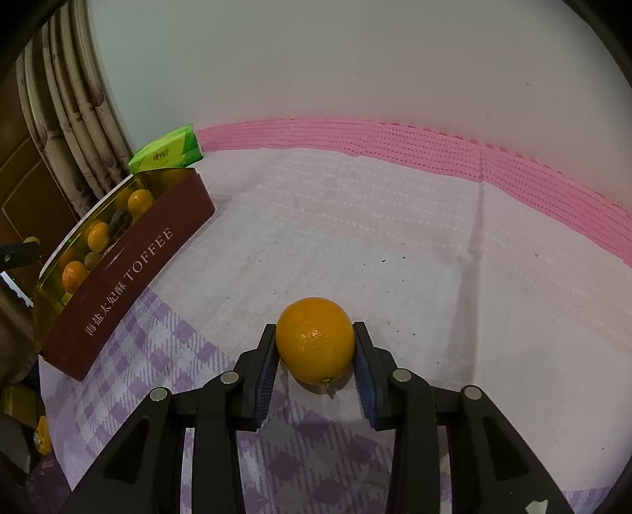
Which way does the green tissue pack have to go in the picture to reach the orange @ (315, 331)? Up or down?

down

is the orange @ (315, 331) less than 2 centimeters across
Yes or no?

no

Left or right: which way does the orange @ (315, 331) travel to reach the green tissue pack in this shot?

left

What is the depth of the orange @ (315, 331) relative to the green tissue pack, as seen from the camera: farther or closer?

closer

